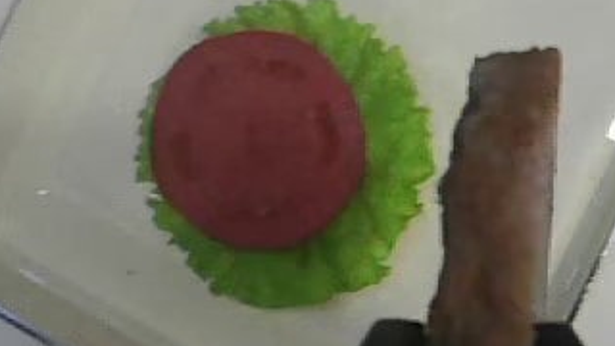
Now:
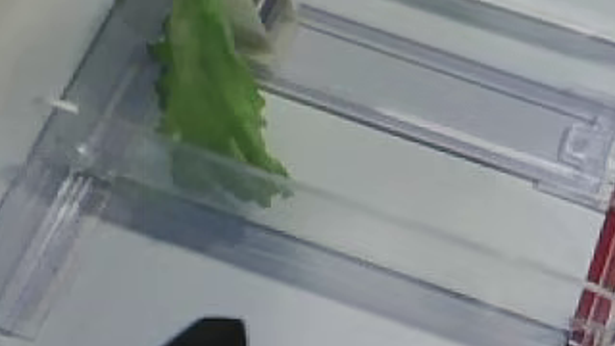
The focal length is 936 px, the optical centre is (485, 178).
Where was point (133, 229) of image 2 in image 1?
out of view
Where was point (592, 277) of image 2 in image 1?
out of view
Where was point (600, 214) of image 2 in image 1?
out of view
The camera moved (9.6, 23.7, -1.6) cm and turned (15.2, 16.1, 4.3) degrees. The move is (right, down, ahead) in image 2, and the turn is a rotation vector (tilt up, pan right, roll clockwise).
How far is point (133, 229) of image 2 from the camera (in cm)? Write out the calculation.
Same point in image 1: out of view, so can't triangulate
Estimated depth ≈ 29.4 cm
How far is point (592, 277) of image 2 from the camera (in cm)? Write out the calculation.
Same point in image 1: out of view, so can't triangulate
Estimated depth ≈ 29.7 cm
